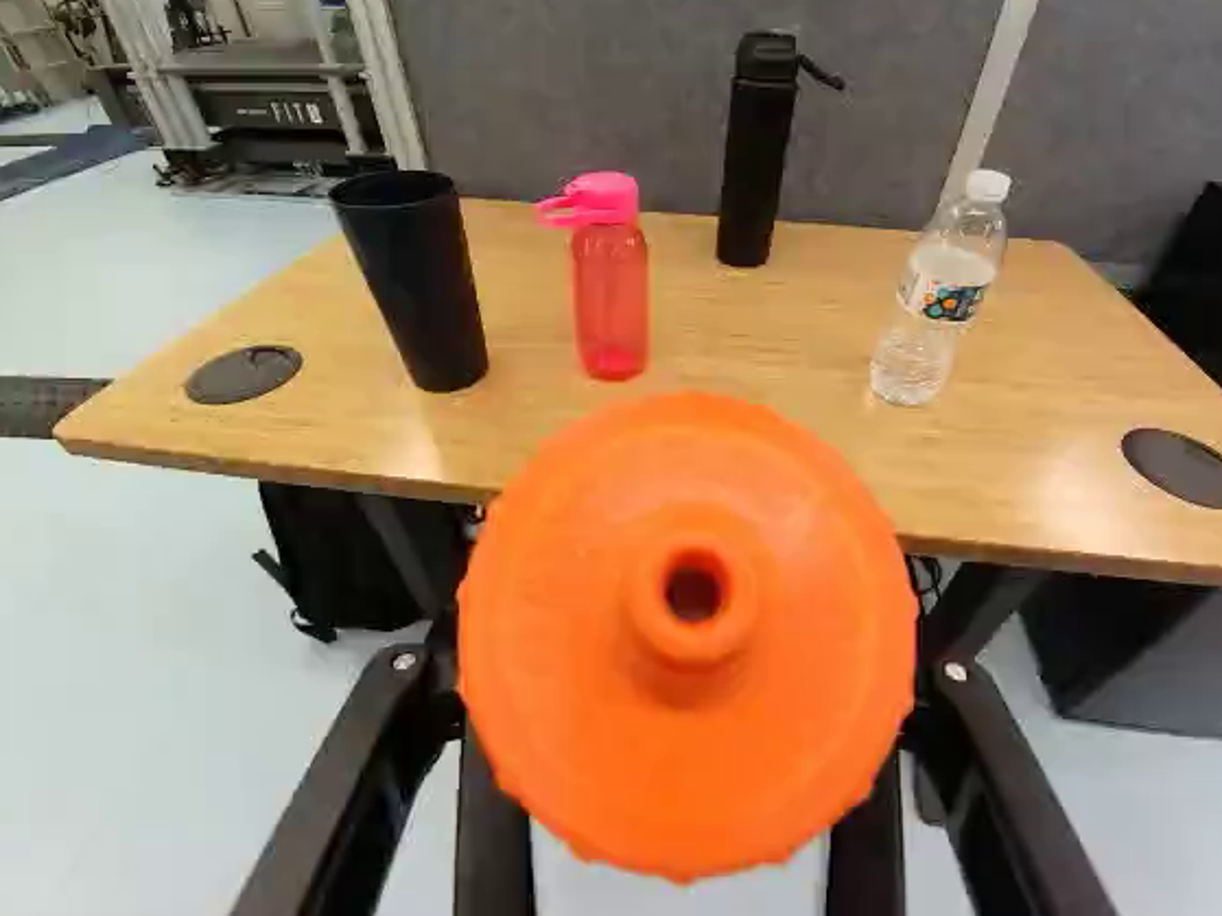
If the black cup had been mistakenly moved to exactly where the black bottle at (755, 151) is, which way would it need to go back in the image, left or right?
Left.
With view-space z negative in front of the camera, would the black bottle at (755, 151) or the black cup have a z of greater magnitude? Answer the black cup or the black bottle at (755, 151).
The black bottle.
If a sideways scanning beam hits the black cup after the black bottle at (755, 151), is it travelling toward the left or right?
Left.
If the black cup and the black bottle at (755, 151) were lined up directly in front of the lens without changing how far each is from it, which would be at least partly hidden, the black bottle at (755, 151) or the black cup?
The black bottle.
